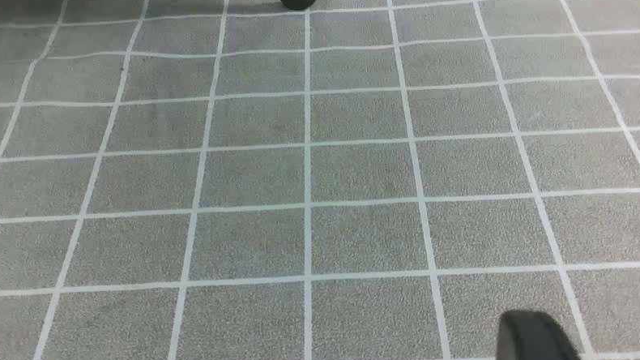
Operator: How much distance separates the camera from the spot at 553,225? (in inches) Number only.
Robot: 11.7
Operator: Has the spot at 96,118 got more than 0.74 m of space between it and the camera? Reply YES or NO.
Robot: NO
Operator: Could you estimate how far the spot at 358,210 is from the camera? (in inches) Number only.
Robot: 12.2
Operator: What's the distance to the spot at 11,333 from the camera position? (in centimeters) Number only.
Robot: 27.0
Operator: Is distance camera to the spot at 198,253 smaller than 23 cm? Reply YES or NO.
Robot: NO
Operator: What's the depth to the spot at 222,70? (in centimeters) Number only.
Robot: 39.1
